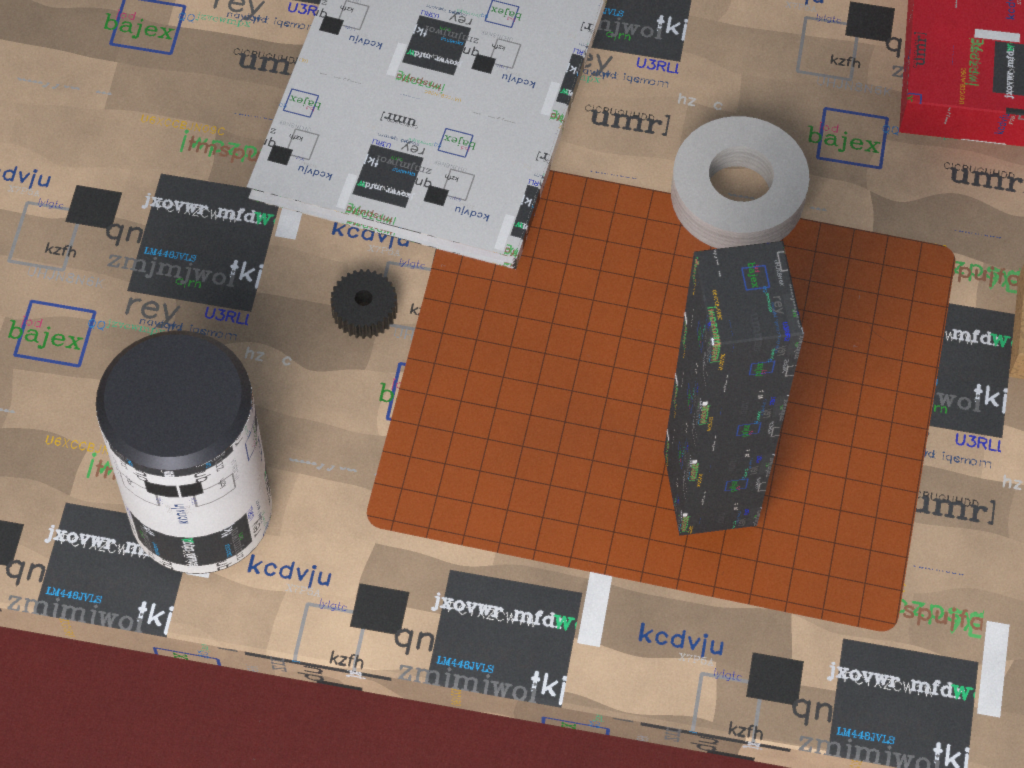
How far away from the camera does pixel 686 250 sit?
123.2 centimetres

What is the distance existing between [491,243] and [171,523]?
22.5 centimetres

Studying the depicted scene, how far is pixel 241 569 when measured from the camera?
1155 millimetres

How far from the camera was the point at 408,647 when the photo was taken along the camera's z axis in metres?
1.138

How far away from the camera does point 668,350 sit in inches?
47.52

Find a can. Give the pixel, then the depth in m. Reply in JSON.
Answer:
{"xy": [186, 450], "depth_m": 1.047}

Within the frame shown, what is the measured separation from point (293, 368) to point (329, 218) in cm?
8.4

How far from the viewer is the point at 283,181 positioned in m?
1.234

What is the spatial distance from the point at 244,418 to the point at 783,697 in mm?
277

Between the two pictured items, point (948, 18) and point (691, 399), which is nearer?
point (691, 399)

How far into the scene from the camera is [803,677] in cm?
113.4

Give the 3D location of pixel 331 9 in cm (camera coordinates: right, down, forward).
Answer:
(-9.2, -19.1, 128.0)

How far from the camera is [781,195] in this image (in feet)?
4.017

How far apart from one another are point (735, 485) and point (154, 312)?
0.983 ft

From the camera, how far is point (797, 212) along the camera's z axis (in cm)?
122.5

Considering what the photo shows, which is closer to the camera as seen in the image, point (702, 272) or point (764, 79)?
point (702, 272)

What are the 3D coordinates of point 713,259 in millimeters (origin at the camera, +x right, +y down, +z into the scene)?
(81, -50, 1009)

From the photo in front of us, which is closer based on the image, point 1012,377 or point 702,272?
point 702,272
